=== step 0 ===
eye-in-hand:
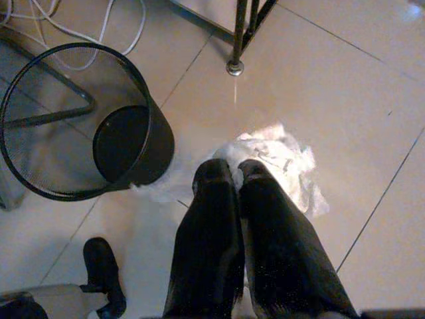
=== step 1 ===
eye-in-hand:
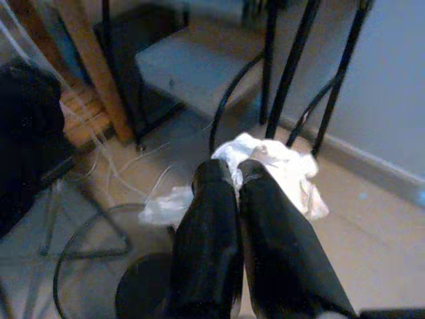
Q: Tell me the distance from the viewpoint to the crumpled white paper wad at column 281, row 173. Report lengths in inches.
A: 4.3
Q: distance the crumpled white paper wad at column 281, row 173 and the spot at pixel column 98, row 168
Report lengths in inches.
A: 40.1
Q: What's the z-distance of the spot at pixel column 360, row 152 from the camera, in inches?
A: 32.0
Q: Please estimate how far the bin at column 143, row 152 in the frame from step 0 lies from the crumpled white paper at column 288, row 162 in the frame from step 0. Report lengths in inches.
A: 13.5
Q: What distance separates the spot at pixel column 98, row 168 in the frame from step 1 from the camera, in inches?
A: 39.9
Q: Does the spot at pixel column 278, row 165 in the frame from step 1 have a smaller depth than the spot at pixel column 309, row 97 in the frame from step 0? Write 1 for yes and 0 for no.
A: 1
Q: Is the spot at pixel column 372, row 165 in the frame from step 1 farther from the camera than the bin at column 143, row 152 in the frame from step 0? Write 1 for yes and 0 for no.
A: 1
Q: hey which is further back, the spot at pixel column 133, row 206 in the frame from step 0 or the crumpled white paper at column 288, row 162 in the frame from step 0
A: spot at pixel column 133, row 206 in the frame from step 0
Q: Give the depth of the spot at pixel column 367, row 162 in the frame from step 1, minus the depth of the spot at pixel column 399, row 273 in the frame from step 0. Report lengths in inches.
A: 9.3
